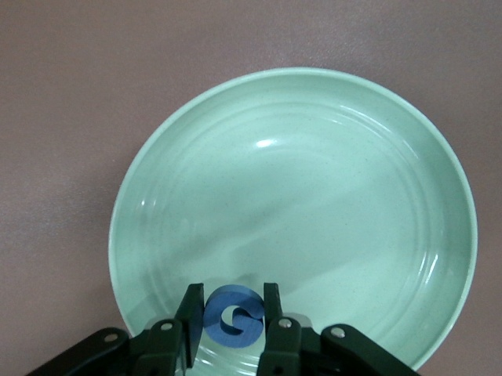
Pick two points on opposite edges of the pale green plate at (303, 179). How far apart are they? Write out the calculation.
Actual size ≈ 18.8 cm
Edges: (120, 188), (476, 231)
Size in pixels = √((476 − 120)² + (231 − 188)²) = 359 px
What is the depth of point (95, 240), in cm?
18.4
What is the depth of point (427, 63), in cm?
17.1
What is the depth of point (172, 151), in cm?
16.1
